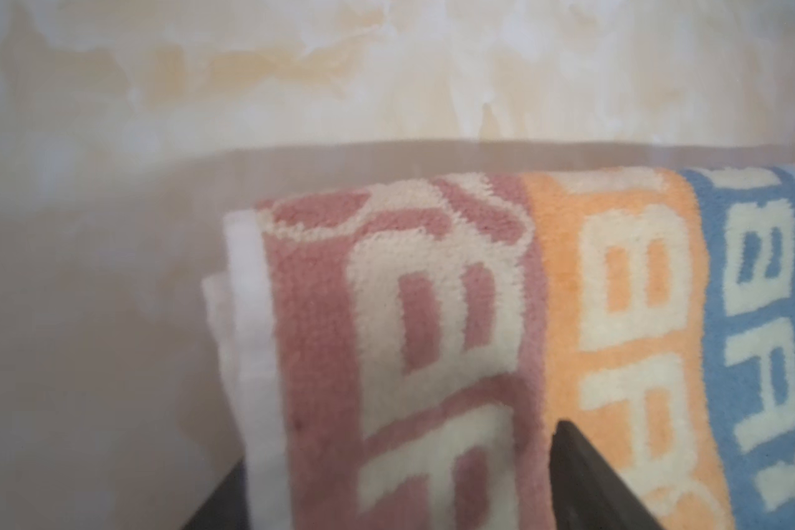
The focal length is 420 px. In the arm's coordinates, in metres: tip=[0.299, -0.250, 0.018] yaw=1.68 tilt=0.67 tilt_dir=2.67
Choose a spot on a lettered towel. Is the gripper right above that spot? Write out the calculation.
Lettered towel: pixel (432, 317)
Spot straight below the gripper: (394, 423)
Offset right in the image ~ -0.003 m
Offset up in the image ~ 0.028 m
Image right, in the arm's axes = (cos(yaw), sin(yaw)) = (cos(1.68), sin(1.68)) = (-0.109, 0.994)
Image up, in the arm's axes = (-sin(yaw), cos(yaw)) = (-0.994, -0.109)
Move = offset right * image right + offset up * image up = -0.003 * (-0.109, 0.994) + 0.028 * (-0.994, -0.109) = (-0.028, -0.006) m
Goal = tip + move = (0.299, -0.250) + (-0.028, -0.006) = (0.271, -0.256) m
Length of the move = sqrt((-0.028)**2 + (-0.006)**2) = 0.029 m
Lined up (within 0.02 m)? 0.029 >= 0.02, so no
